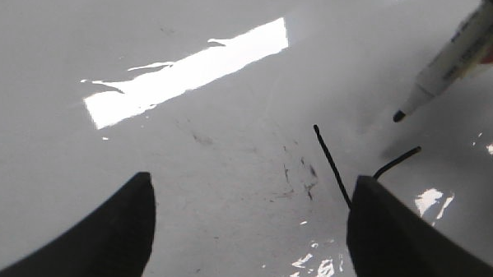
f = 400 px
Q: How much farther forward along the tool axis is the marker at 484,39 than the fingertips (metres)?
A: 0.087
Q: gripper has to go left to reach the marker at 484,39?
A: No
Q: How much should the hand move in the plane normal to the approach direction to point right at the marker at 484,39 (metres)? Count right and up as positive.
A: (0.109, 0.026)
